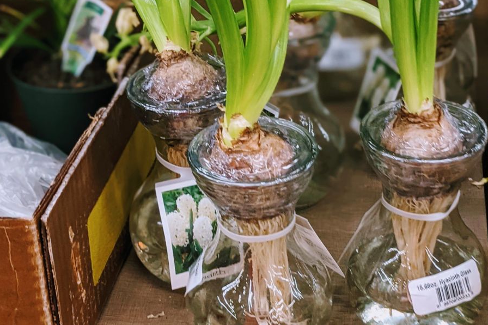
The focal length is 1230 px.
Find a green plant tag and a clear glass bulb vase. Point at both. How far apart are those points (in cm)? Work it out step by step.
Green plant tag: at (184, 224), depth ≈ 75.0 cm
Clear glass bulb vase: at (260, 258), depth ≈ 69.3 cm
Difference in the image plane ≈ 5.1 cm
Depth difference = 75.0 - 69.3 = 5.7 cm
Straight-line distance = √(difference in the image plane² + depth difference²) = √(5.1² + 5.7²) = 7.6 cm
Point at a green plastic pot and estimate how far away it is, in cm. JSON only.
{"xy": [60, 109], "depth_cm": 93.8}
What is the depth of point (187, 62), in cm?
73.4
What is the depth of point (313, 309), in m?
0.714
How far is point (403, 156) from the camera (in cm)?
67.4
